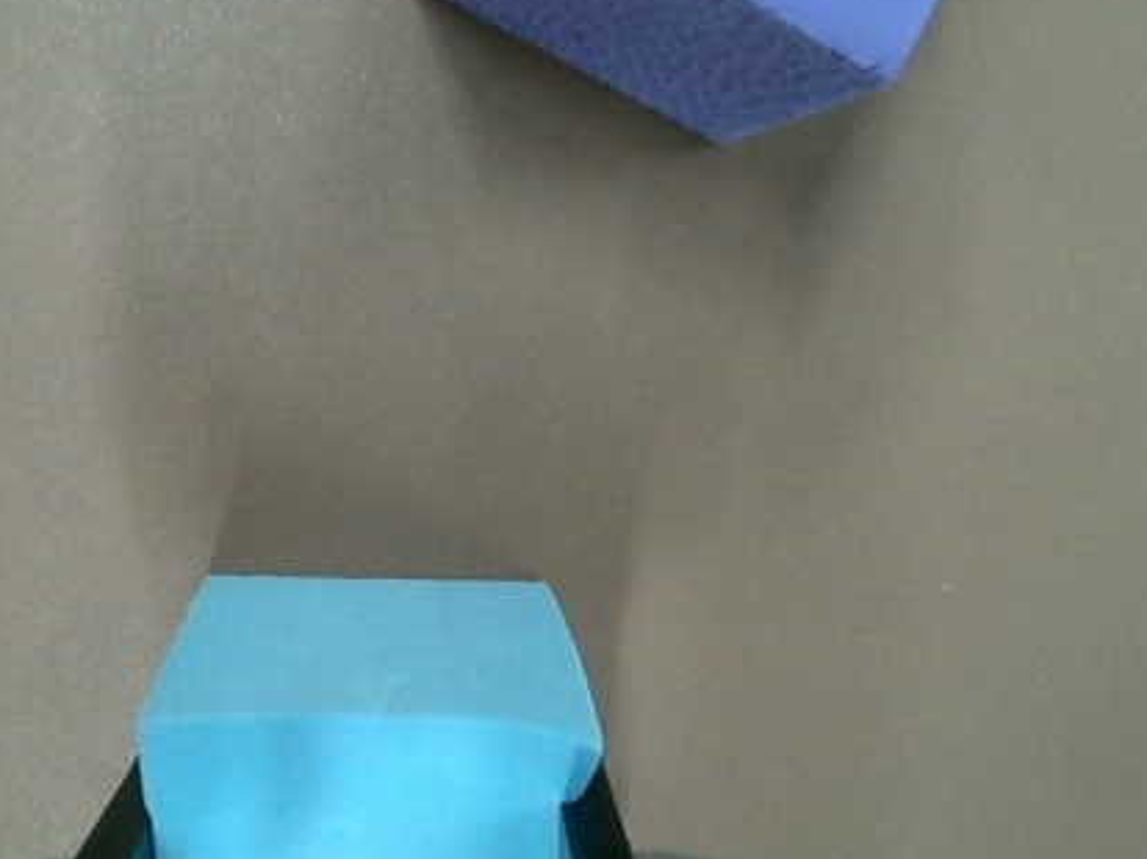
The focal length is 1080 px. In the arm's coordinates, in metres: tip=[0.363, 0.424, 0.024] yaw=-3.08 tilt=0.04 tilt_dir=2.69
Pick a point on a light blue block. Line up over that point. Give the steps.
Light blue block: pixel (369, 829)
Going straight down, the gripper lands at: (368, 796)
Gap right in the picture ≈ 0.002 m
Gap up in the picture ≈ 0.013 m (measured in the arm's xy plane; from this camera angle, the point appears below the landing spot)
Picture right, in the arm's axes = (cos(yaw), sin(yaw)) = (cos(-3.08), sin(-3.08)) = (-0.998, -0.062)
Picture up, in the arm's axes = (-sin(yaw), cos(yaw)) = (0.062, -0.998)
Move = gap right * picture right + gap up * picture up = 0.002 * (-0.998, -0.062) + 0.013 * (0.062, -0.998) = (-0.001, -0.013) m
Target = tip + move = (0.363, 0.424) + (-0.001, -0.013) = (0.362, 0.411) m
Distance to move = sqrt((-0.001)^2 + (-0.013)^2) = 0.013 m
Lined up already (within 0.02 m)? 0.013 < 0.02, so yes
